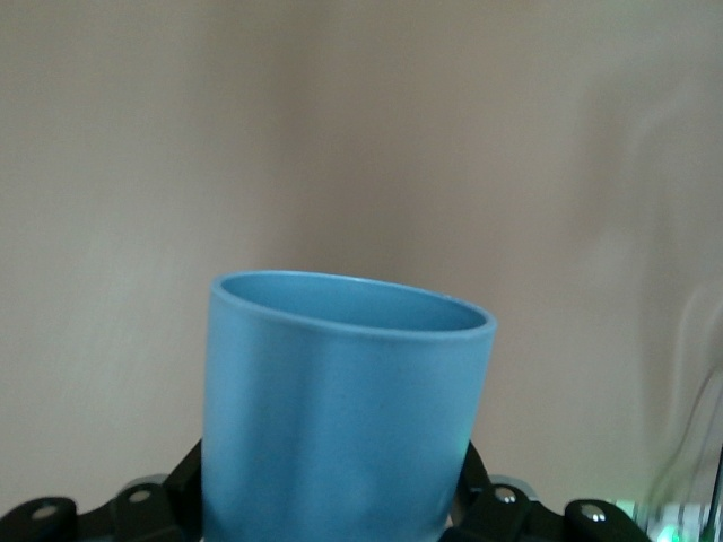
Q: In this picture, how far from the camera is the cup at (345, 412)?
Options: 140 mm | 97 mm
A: 97 mm
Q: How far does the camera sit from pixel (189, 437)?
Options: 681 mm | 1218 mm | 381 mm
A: 381 mm
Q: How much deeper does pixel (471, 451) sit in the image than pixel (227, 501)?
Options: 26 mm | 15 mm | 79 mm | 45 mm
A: 26 mm
